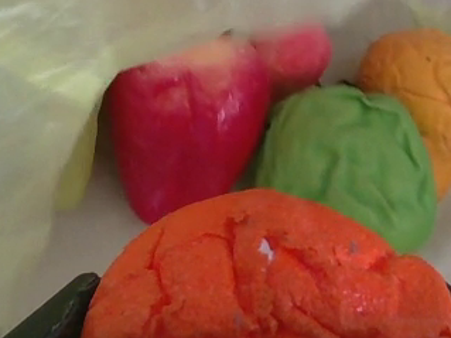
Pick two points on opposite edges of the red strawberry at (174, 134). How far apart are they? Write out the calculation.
Actual span ≈ 5.7 cm
Edges: (117, 154), (269, 101)
Span in the image = sqrt((269 - 117)^2 + (154 - 101)^2) = 161 px
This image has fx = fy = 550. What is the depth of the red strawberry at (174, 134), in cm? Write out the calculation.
Distance from the camera = focal length * actual span / span in the image = 550 * 5.7 / 161 = 19.5 cm
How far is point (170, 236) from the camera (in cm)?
9.0
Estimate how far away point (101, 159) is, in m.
0.214
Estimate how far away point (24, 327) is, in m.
0.077
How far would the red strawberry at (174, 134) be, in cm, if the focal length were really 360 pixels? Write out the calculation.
Distance from the camera = focal length * actual span / span in the image = 360 * 5.7 / 161 = 12.7 cm
